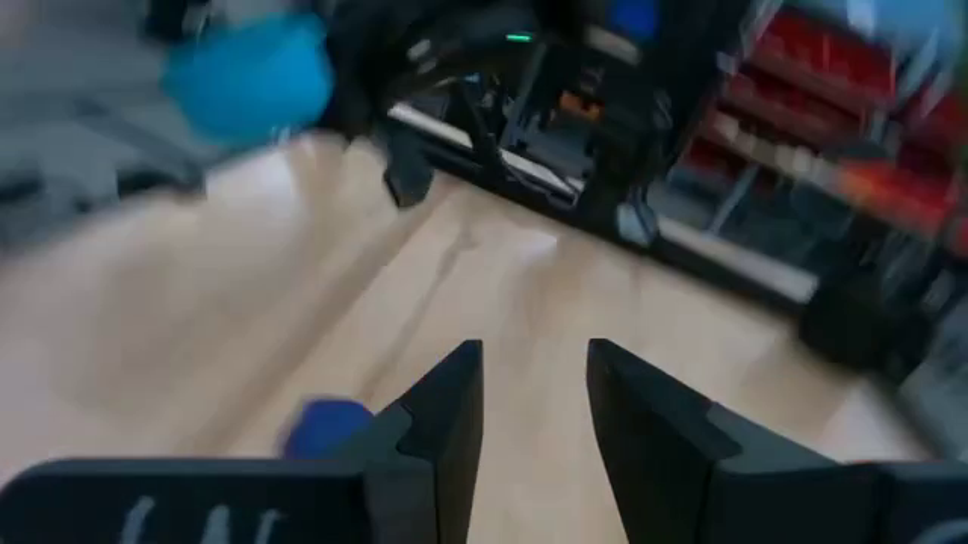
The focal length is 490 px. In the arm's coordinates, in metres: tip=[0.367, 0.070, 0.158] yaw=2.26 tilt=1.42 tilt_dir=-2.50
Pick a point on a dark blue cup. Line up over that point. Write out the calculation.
Dark blue cup: pixel (327, 426)
Where the gripper would land: below the image
Gap right in the image ≈ -0.049 m
Gap up in the image ≈ 0.091 m
Image right, in the arm's axes = (cos(yaw), sin(yaw)) = (cos(2.26), sin(2.26)) = (-0.636, 0.772)
Image up, in the arm's axes = (-sin(yaw), cos(yaw)) = (-0.772, -0.636)
Move = gap right * image right + gap up * image up = -0.049 * (-0.636, 0.772) + 0.091 * (-0.772, -0.636) = (-0.039, -0.096) m
New position = tip + move = (0.367, 0.070) + (-0.039, -0.096) = (0.328, -0.026) m
Length of the move = sqrt((-0.039)^2 + (-0.096)^2) = 0.104 m
Lined up to begin with (within 0.02 m)? 0.104 >= 0.02, so no
